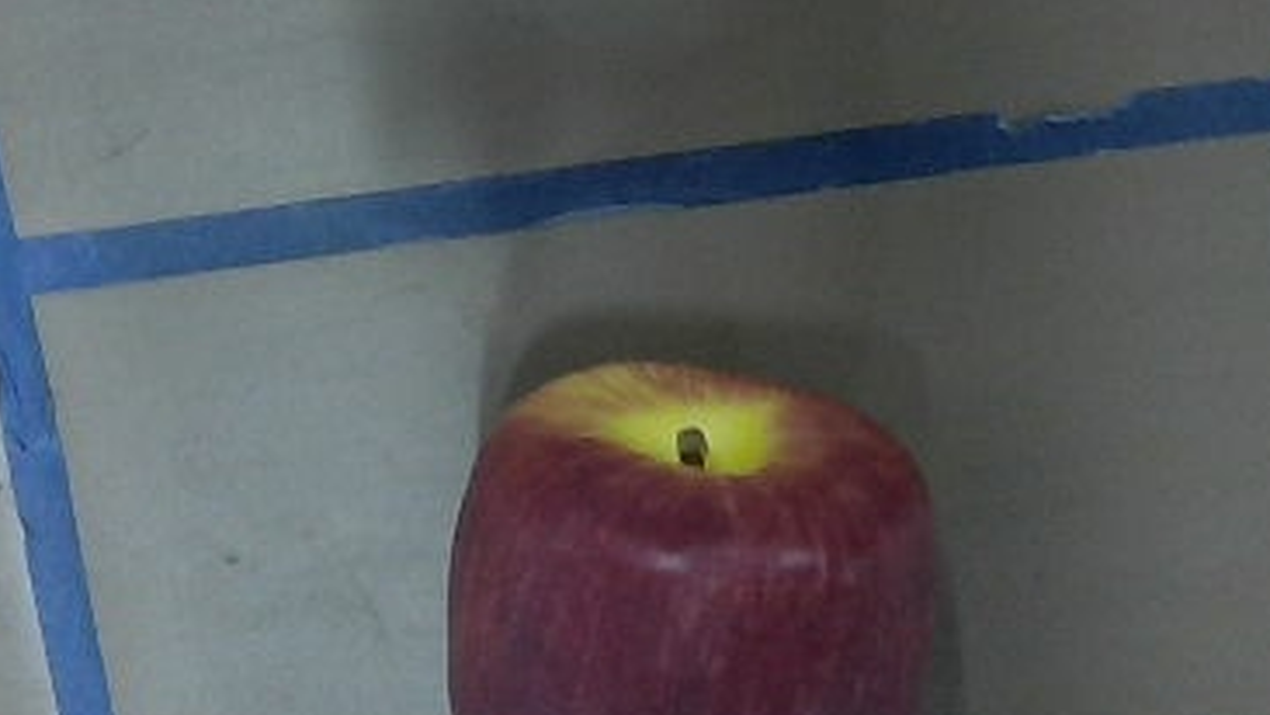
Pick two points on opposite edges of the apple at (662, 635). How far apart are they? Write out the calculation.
Physical size ≈ 7.1 cm
Endpoints: (449, 616), (923, 659)
Apparent size = √((923 − 449)² + (659 − 616)²) = 476 px
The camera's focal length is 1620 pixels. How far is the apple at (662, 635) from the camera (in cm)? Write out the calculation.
Depth = focal length × physical size ÷ apparent size = 1620 × 7.1 ÷ 476 = 24.2 cm
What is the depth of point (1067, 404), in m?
0.270
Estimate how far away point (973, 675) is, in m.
0.282
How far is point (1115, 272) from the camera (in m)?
0.265
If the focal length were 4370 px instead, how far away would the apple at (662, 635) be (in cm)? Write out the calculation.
Depth = focal length × physical size ÷ apparent size = 4370 × 7.1 ÷ 476 = 65.2 cm
